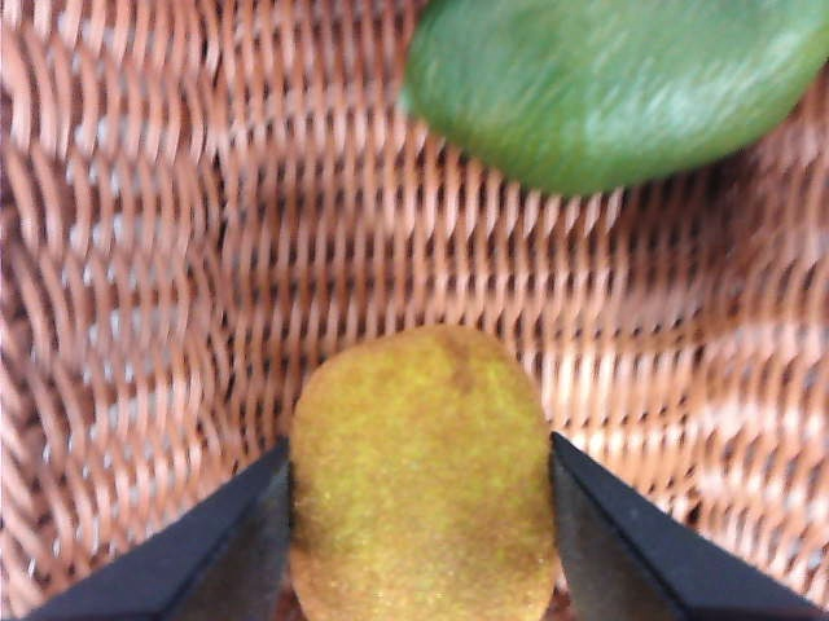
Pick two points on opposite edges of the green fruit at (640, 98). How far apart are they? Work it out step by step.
Actual size ≈ 7.8 cm
Endpoints: (402, 98), (798, 98)
Size in pixels = 798 - 402 = 396 px
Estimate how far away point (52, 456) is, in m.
0.126
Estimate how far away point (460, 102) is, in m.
0.116
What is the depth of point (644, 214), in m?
0.153
